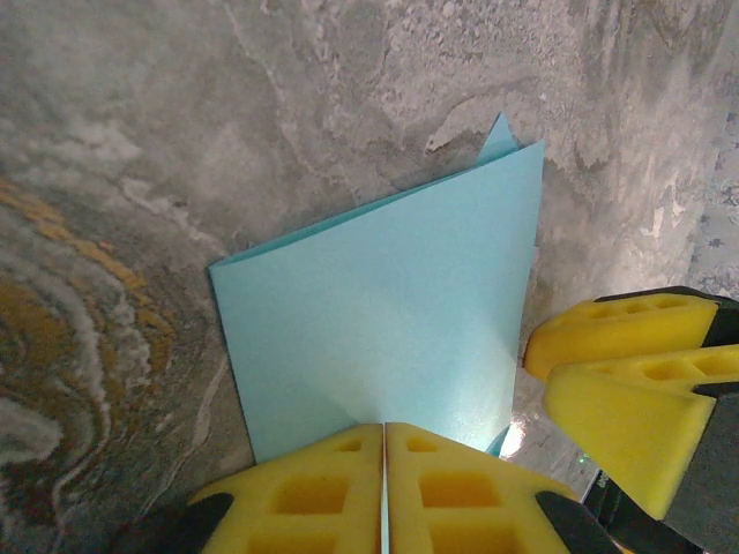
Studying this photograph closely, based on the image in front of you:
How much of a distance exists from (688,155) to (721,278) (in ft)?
1.068

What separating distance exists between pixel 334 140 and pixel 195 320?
33 millimetres

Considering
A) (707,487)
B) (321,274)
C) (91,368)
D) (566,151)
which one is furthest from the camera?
(566,151)

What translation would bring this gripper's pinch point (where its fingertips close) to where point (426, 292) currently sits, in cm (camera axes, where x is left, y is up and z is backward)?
(-1.0, 3.2, -0.3)

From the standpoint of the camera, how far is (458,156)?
0.095 m

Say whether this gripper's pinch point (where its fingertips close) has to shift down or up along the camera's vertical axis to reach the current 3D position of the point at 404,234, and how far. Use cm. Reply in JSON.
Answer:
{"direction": "up", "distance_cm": 4.3}

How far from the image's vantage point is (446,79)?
85mm

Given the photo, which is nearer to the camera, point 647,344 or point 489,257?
point 489,257

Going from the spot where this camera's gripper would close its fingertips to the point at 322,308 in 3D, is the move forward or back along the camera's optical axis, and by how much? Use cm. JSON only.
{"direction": "back", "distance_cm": 1.9}

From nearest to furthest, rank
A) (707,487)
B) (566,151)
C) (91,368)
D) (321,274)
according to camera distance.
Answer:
(91,368), (321,274), (707,487), (566,151)

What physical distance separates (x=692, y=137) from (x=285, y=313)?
0.342 metres

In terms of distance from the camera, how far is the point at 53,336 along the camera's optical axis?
0.153 feet

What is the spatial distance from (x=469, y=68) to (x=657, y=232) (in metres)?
0.265

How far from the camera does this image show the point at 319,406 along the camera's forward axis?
0.261ft

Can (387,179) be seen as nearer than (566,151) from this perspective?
Yes

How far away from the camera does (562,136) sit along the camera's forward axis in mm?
135

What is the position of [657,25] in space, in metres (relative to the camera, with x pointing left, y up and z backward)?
(-0.114, 0.101, -0.180)

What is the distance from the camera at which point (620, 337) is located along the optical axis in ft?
0.504

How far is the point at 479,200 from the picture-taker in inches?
4.08

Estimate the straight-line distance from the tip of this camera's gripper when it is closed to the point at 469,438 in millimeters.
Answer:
52

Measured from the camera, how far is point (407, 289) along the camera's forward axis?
0.090m

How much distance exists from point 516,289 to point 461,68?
0.070m

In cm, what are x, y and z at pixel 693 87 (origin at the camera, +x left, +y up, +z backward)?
(-18.7, 11.2, -26.4)

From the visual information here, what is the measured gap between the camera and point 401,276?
0.288 feet

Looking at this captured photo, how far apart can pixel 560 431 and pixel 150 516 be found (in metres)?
0.213

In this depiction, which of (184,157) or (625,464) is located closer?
(184,157)

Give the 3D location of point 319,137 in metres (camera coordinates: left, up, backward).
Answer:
(0.008, 0.020, -0.066)
